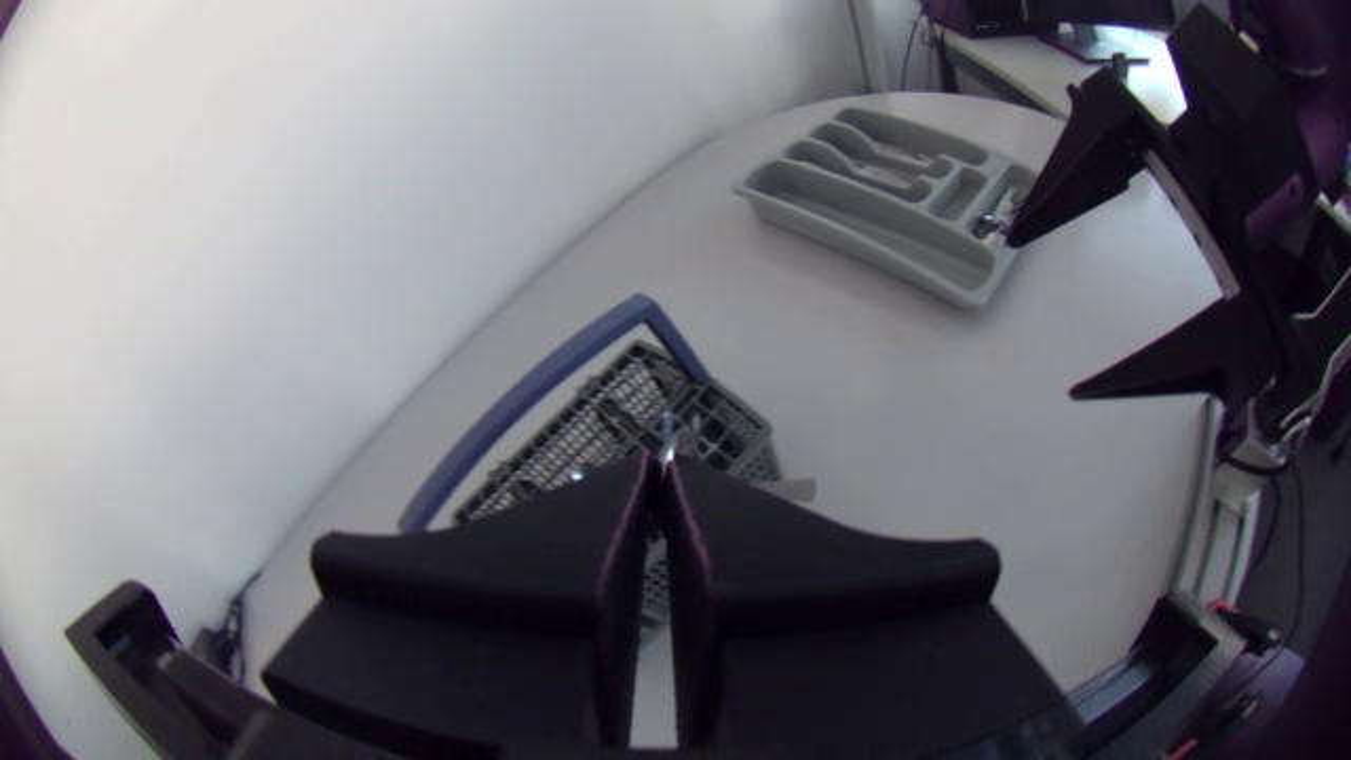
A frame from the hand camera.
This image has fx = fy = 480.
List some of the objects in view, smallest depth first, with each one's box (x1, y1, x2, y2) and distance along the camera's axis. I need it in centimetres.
1. gray dishwasher cutlery basket: [399, 296, 781, 642], 34.7 cm
2. gray cutlery tray: [735, 108, 1036, 308], 52.6 cm

